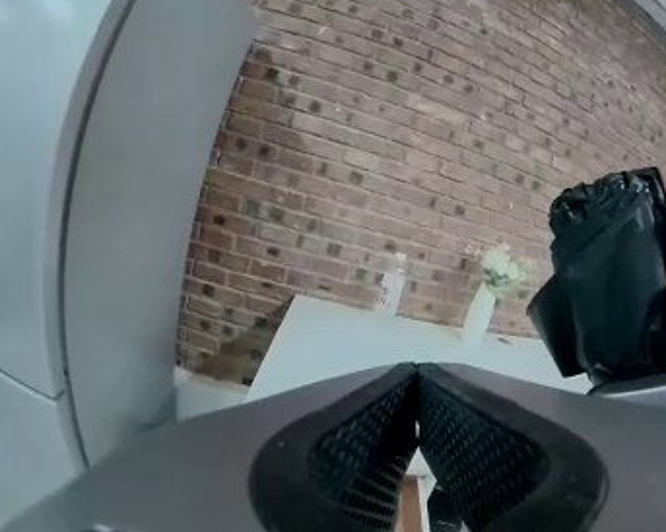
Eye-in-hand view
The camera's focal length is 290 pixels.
- I want the one farther from the camera, the spot at pixel (235, 294) or the spot at pixel (577, 197).
- the spot at pixel (235, 294)
- The spot at pixel (226, 59) further away than the spot at pixel (560, 181)? Reply YES or NO.
- NO
- Estimate the real-world distance between the spot at pixel (235, 294) and the spot at pixel (560, 51). Use inches.
- 58.9 in
